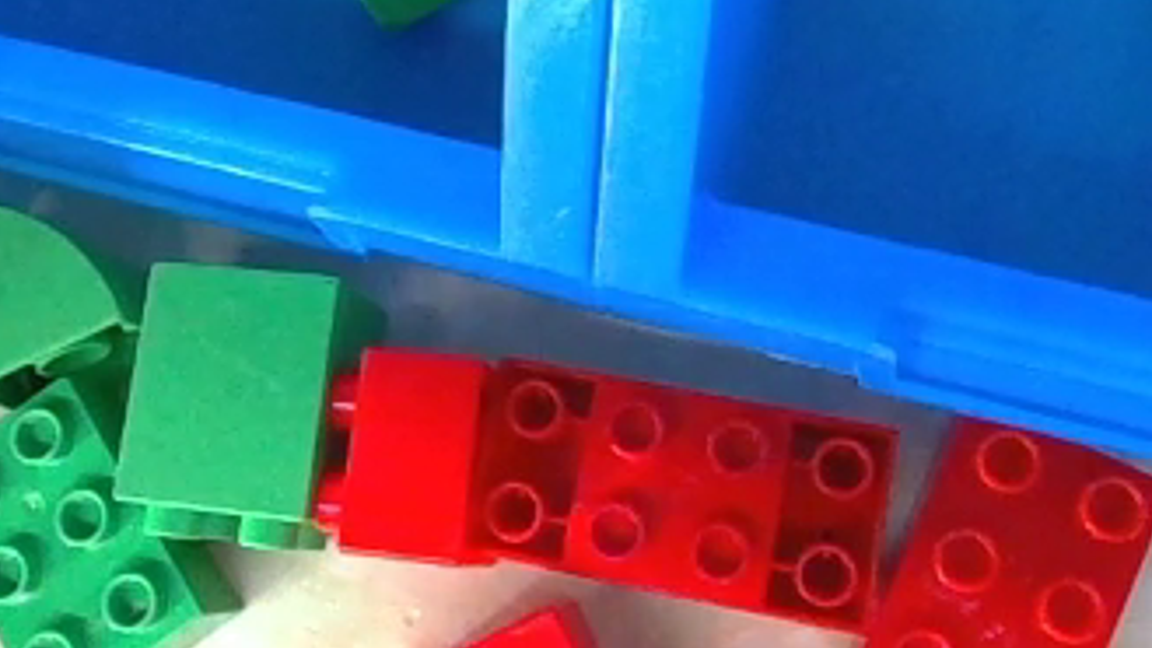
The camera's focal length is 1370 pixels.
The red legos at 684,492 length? 0.063 metres
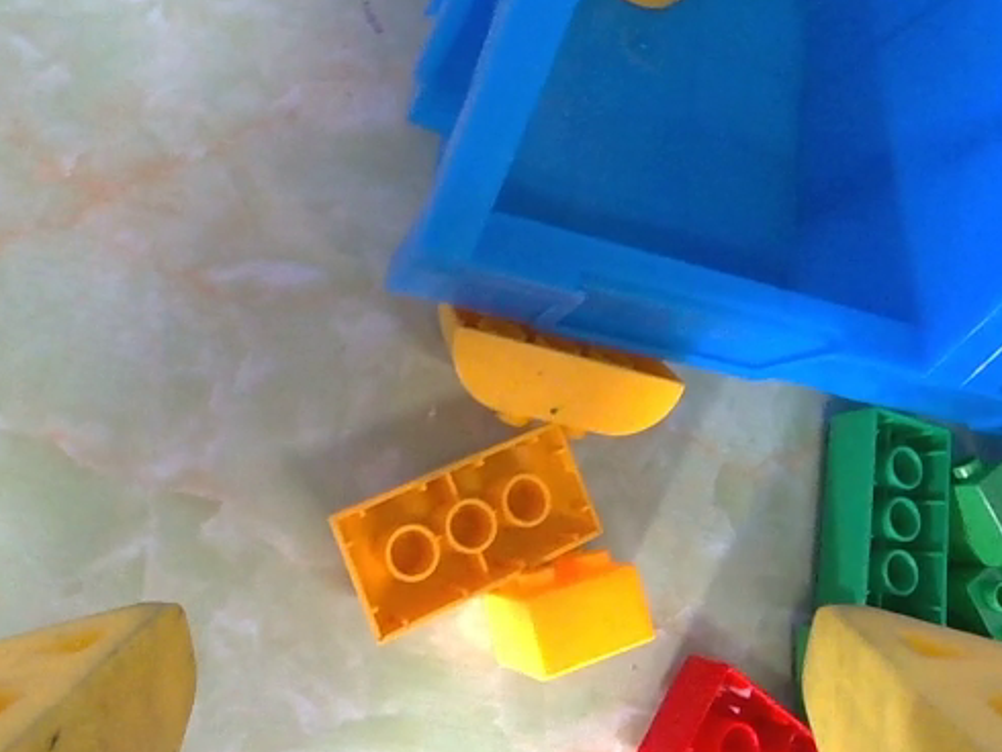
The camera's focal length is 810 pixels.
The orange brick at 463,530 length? 0.064 metres
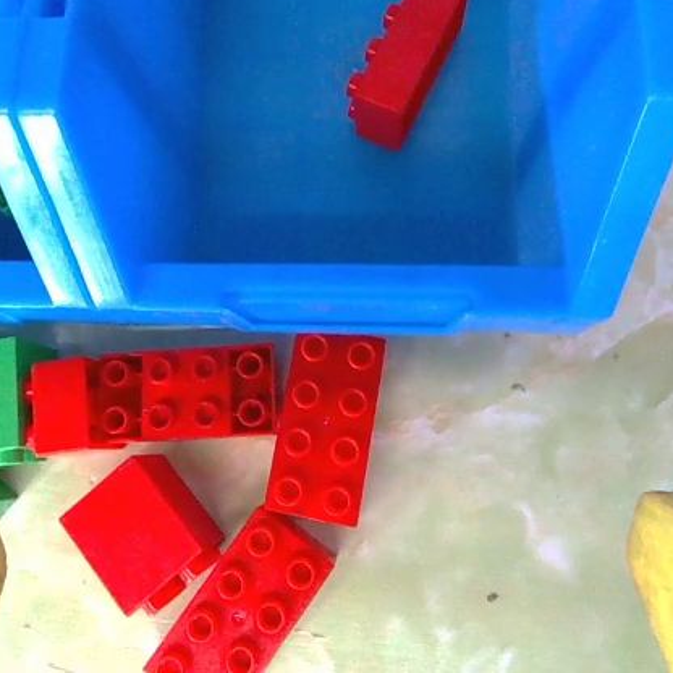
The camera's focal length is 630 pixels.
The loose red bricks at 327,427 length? 0.061 metres
